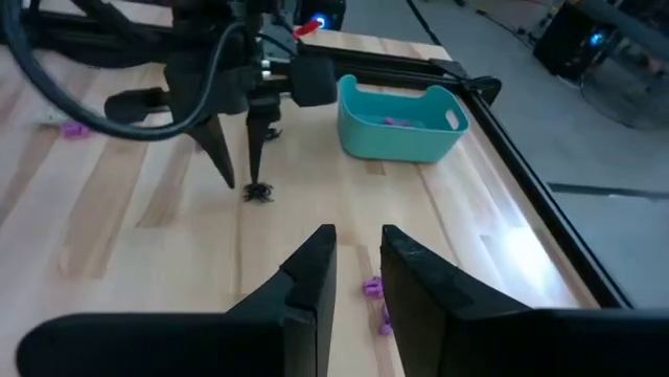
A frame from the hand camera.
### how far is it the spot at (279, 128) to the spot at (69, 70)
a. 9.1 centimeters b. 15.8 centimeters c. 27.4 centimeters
c.

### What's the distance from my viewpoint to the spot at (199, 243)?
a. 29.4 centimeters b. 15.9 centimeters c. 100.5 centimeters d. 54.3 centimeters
a.

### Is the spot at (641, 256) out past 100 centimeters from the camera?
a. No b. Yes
b.

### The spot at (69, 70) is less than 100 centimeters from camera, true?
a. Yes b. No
a.

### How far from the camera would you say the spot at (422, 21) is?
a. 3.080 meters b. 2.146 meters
a.

